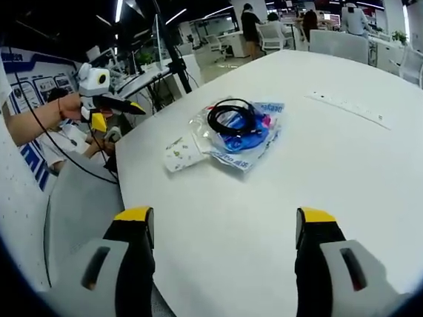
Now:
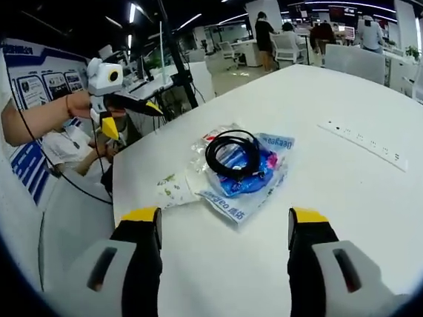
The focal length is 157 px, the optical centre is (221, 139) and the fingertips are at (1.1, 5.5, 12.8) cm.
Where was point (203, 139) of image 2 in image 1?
[204, 110]
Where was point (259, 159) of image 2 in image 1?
[255, 120]
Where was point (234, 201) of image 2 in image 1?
[237, 156]
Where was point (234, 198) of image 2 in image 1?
[237, 154]
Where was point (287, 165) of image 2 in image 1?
[280, 125]
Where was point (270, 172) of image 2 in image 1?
[265, 130]
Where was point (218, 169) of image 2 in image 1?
[221, 129]
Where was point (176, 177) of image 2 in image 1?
[184, 138]
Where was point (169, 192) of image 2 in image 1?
[177, 153]
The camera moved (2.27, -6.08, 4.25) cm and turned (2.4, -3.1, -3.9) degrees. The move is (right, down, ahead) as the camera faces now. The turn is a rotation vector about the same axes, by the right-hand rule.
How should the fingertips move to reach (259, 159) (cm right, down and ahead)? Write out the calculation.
Match in image 1: (255, 120)
Lens distortion: small
With the camera's turn undone = (255, 120) rotated by (-2.4, 3.1, 3.9) degrees = (265, 129)
Disparity in y = 129 - 159 = -30 px
Pixels from centre = 129 - 139 = -10 px
Depth = (focal length * move down - pixels from centre * move ahead) / disparity = (157 * (-6.08) - (-10) * 4.25) / (-30) = (-954.56 - (-42.5)) / (-30) = -912.06 / (-30) = 30.4 cm
Right of the camera ≈ 7.7 cm
Down from the camera ≈ 3.9 cm
Offset = (right, down, depth) - fingertips = (7.7, 3.9, 30.4) - (1.1, 5.5, 12.8) = (6.6, -1.6, 17.6) cm
Between the fingers? no
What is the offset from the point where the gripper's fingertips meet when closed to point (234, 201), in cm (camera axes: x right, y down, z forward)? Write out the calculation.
Match in image 1: (237, 156)
Lens distortion: too large to triangulate
Estimated depth ≈ 25.8 cm
Right of the camera ≈ 2.3 cm
Down from the camera ≈ 10.9 cm
Offset = (right, down, depth) - fingertips = (2.3, 10.9, 25.8) - (1.1, 5.5, 12.8) = (1.2, 5.4, 13.0) cm
Between the fingers? no
